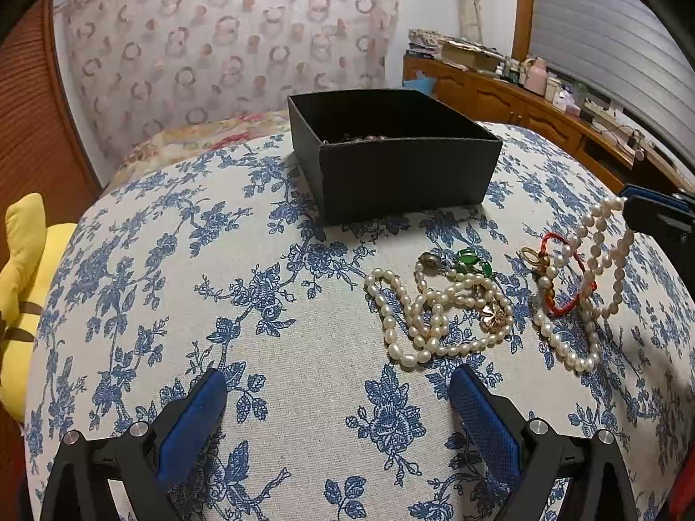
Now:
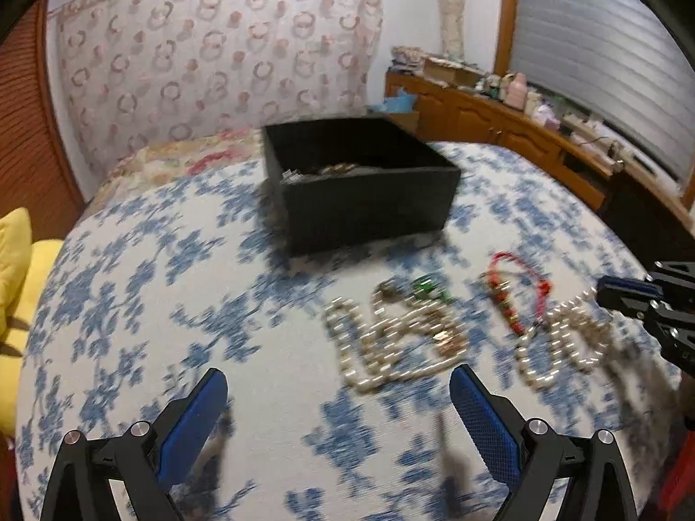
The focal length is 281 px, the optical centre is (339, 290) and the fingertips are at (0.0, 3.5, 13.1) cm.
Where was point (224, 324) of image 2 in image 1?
[254, 296]
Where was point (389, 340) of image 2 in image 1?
[434, 313]
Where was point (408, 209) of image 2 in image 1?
[446, 180]
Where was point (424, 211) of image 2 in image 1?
[462, 183]
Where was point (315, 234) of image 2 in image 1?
[351, 202]
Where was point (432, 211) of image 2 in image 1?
[470, 183]
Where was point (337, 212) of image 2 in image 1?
[375, 180]
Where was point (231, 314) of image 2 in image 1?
[262, 286]
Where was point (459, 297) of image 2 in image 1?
[500, 272]
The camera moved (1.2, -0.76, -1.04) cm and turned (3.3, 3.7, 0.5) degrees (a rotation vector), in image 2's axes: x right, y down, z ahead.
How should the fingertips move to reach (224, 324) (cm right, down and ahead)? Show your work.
In image 1: (254, 296)
Lens distortion: too large to triangulate
Depth ≈ 14.9 cm
Right of the camera ≈ -6.5 cm
Down from the camera ≈ 1.9 cm
Offset = (right, down, depth) - fingertips = (-6.5, 1.9, 14.9) - (0.0, 3.5, 13.1) = (-6.5, -1.6, 1.8) cm
Is that point where the fingertips would close? no
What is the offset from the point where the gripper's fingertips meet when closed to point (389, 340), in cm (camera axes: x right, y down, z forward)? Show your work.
In image 1: (434, 313)
Lens distortion: too large to triangulate
Depth ≈ 14.5 cm
Right of the camera = (x - centre x) · depth / focal length = (389 - 339) · 14.5 / 281 = 2.6 cm
Down from the camera = (y - centre y) · depth / focal length = (340 - 290) · 14.5 / 281 = 2.6 cm
Offset = (right, down, depth) - fingertips = (2.6, 2.6, 14.5) - (0.0, 3.5, 13.1) = (2.6, -0.9, 1.4) cm
Is that point where the fingertips would close? no
